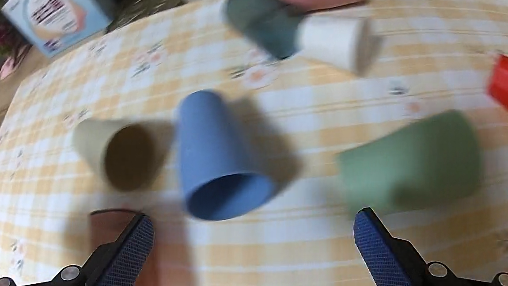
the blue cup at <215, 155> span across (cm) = 6.1
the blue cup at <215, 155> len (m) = 0.118
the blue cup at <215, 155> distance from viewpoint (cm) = 19.1
